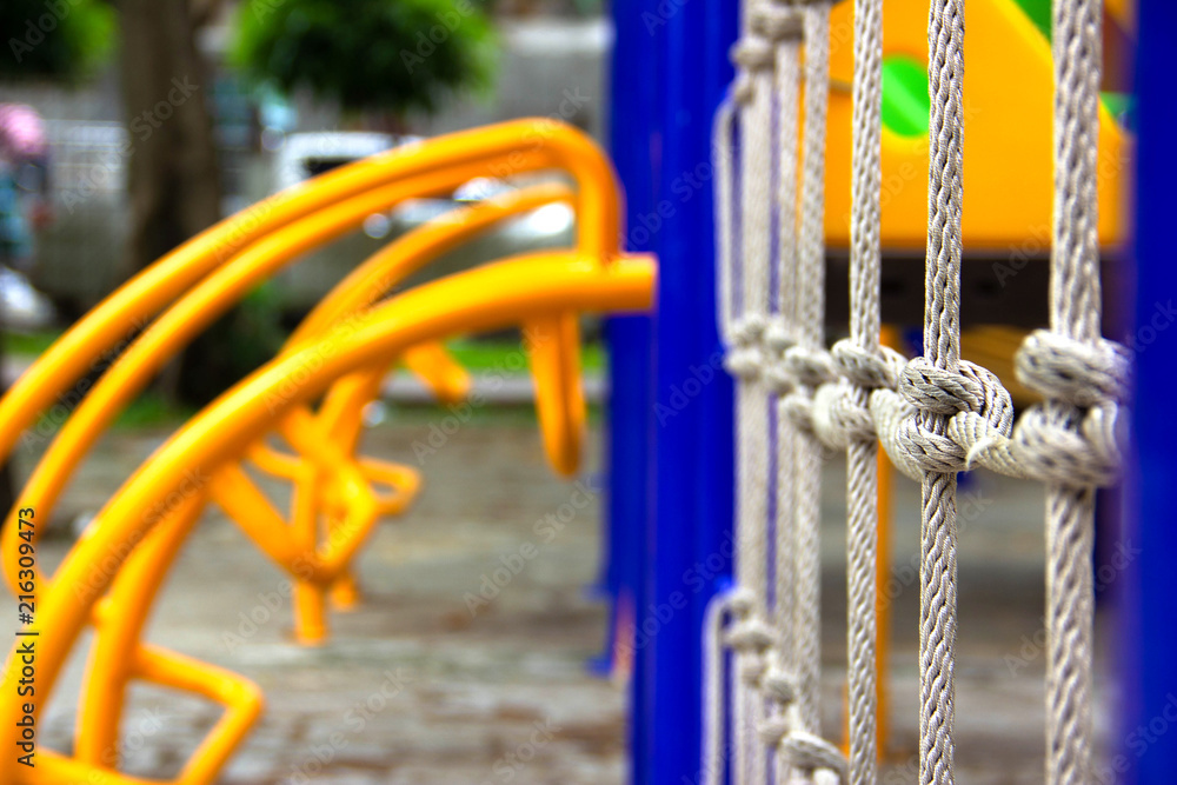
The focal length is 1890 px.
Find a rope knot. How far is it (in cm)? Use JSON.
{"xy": [945, 404], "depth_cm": 86.0}
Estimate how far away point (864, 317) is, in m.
0.97
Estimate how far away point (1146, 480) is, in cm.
73.5
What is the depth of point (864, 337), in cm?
97.1
